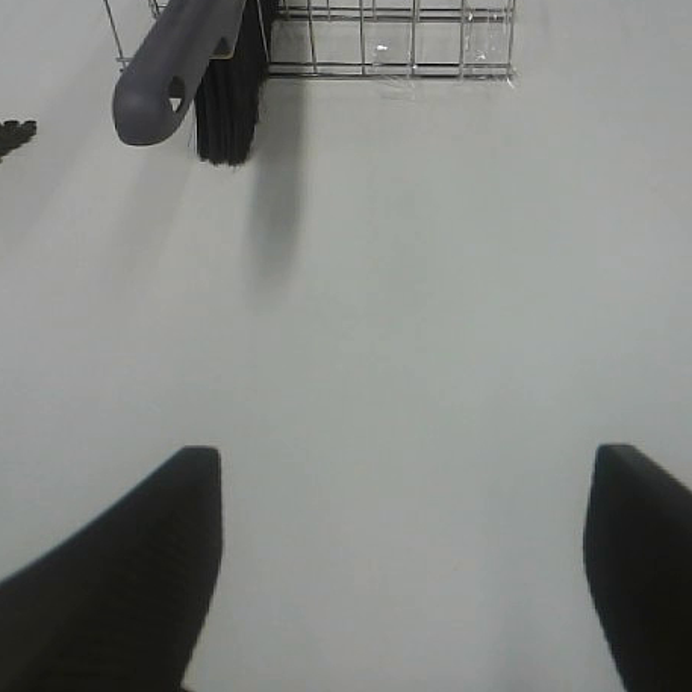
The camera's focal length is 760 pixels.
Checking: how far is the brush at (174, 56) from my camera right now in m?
0.174 m
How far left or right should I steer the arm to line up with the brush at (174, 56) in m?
left: 0.050 m
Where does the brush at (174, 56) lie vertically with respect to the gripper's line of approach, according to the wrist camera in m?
up: 0.063 m
